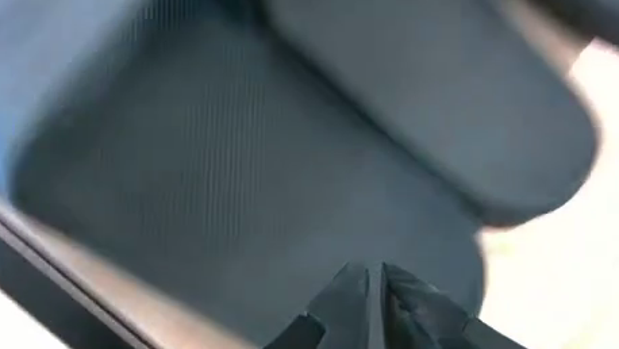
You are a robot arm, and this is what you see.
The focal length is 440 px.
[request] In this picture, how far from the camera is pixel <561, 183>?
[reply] 150 mm
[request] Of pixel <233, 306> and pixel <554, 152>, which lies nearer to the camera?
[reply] Pixel <233, 306>
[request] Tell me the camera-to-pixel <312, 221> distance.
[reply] 140 mm
